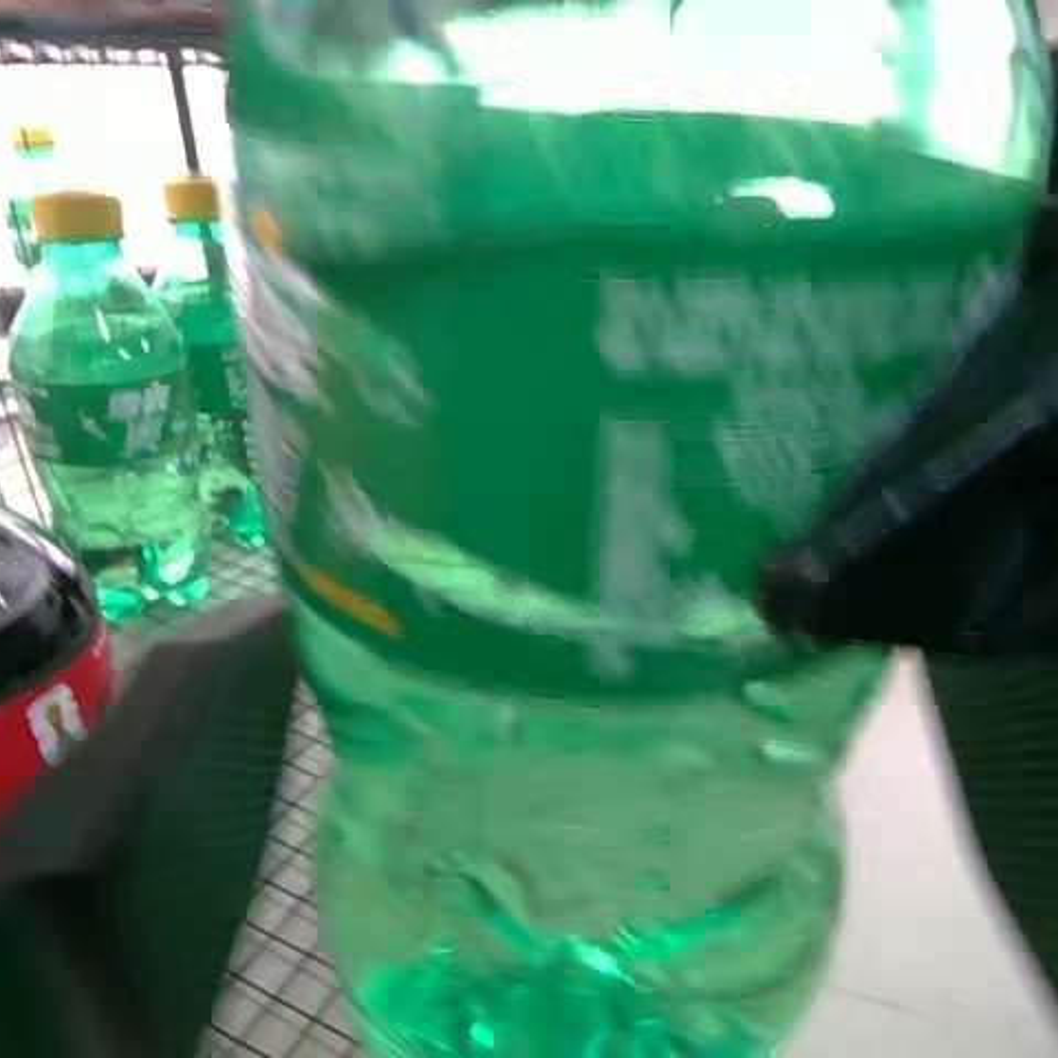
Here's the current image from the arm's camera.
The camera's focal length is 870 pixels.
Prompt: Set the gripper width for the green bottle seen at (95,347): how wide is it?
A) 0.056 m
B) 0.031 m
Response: A)

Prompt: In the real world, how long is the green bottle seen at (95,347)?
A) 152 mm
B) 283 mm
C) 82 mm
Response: A)

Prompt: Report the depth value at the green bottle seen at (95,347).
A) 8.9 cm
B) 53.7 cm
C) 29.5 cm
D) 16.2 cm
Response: C)

